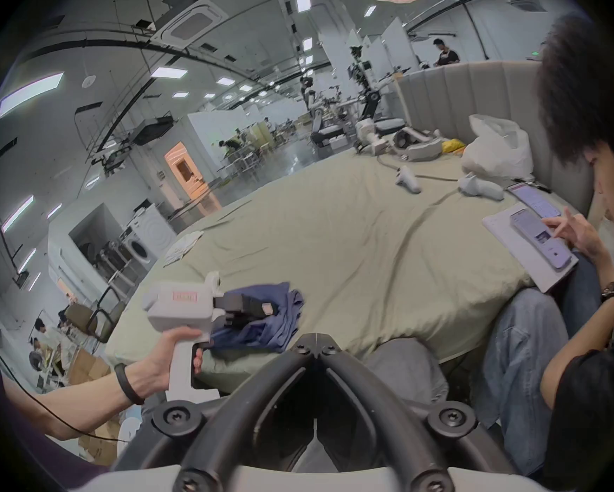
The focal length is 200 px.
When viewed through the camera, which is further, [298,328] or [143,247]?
[143,247]

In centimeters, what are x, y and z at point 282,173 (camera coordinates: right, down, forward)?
(-46.7, -132.6, 350.7)

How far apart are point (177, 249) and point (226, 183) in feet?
17.923

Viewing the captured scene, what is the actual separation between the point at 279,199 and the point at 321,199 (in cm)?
26.5

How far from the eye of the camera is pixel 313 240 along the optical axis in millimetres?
532

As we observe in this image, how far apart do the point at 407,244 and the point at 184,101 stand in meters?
8.589

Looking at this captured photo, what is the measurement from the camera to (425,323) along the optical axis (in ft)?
0.817

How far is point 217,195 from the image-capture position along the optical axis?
5015 millimetres

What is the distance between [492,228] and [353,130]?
13.709 feet

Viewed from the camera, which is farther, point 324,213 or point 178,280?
point 178,280

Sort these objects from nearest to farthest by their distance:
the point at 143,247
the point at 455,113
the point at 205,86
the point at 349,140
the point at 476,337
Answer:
the point at 476,337
the point at 455,113
the point at 143,247
the point at 349,140
the point at 205,86

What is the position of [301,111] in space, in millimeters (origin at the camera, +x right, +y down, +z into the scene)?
(-268, -4806, 6096)

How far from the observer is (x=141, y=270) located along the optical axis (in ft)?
10.936

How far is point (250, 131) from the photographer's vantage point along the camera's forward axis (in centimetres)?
606.8

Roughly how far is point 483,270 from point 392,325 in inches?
7.48

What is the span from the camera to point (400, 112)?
9.905 feet

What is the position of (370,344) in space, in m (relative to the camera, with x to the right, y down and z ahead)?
(0.095, 0.149, 0.268)

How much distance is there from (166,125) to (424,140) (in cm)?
824.0

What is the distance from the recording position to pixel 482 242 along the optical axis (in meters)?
0.289

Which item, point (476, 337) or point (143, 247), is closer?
point (476, 337)

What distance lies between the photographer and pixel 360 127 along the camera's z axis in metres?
0.868

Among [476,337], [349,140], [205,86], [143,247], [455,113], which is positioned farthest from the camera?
[205,86]

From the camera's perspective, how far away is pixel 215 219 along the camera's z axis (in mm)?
1150
